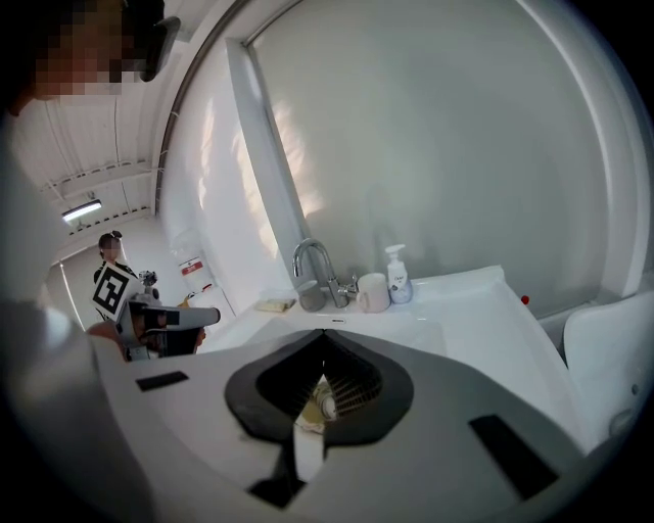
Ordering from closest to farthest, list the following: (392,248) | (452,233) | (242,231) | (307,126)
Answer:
(392,248) → (452,233) → (307,126) → (242,231)

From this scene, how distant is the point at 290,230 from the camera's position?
2.376 ft

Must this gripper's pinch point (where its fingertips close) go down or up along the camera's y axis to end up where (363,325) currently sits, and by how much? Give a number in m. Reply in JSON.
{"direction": "down", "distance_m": 0.154}

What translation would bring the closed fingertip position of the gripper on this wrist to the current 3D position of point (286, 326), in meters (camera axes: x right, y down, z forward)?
(-0.158, 0.238, 0.500)

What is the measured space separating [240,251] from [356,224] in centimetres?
66.9

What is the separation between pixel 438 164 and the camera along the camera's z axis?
39.6cm

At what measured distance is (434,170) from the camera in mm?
409

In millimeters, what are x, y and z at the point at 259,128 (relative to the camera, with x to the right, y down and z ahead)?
(-335, -650, 606)

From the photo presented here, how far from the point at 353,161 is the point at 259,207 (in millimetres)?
440

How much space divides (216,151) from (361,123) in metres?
0.81

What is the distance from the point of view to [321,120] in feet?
1.70

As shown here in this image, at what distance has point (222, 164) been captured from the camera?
684 millimetres

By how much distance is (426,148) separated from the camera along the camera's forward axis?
396 millimetres

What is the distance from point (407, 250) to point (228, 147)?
976 millimetres

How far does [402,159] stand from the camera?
44.9cm

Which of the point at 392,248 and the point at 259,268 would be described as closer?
the point at 392,248

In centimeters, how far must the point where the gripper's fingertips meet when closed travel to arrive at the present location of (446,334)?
34.9

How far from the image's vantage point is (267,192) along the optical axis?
63.4cm

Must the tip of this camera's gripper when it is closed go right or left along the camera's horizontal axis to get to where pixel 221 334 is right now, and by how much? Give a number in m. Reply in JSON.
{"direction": "left", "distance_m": 0.436}

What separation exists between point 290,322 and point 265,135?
2.960 ft

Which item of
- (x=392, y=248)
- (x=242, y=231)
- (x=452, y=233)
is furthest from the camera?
(x=242, y=231)

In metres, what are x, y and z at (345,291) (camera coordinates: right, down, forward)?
(0.063, 0.109, 0.479)

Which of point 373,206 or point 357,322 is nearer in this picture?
point 357,322

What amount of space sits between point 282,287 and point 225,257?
576 mm

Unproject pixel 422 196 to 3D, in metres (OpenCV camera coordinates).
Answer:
(0.331, -0.207, 0.458)

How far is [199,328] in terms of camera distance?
18.1cm

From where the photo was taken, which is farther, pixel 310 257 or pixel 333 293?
pixel 310 257
